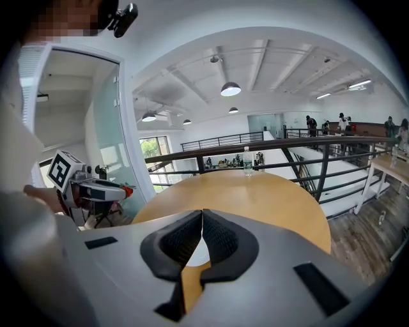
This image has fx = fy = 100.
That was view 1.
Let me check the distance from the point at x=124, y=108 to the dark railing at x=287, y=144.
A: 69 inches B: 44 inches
A
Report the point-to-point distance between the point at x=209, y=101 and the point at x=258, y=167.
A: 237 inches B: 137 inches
A
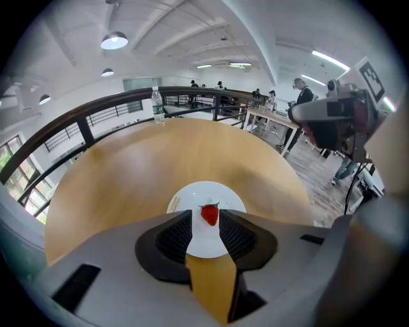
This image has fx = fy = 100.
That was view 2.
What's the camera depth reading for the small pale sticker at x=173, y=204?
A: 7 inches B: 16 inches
A
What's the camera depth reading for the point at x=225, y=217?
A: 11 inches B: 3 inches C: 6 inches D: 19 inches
B
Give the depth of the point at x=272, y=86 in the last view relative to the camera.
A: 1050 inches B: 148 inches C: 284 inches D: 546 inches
B
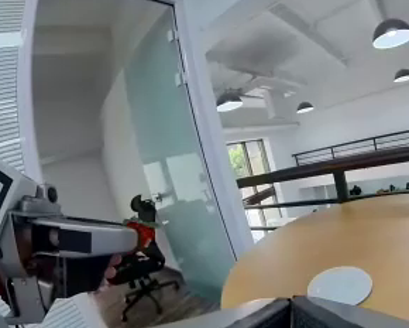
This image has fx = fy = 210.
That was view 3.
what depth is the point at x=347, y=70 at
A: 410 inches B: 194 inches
B
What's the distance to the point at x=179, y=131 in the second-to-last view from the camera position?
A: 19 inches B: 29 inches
A
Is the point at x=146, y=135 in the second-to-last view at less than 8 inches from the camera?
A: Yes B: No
B
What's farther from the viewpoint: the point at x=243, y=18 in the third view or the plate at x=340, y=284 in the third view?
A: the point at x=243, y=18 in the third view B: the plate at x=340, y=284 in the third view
A
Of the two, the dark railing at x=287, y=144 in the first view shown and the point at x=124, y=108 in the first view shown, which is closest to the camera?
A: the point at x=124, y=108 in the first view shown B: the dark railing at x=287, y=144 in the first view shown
B
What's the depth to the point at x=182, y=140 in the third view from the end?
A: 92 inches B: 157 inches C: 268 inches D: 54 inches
C
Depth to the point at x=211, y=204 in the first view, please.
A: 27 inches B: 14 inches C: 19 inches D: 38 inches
C
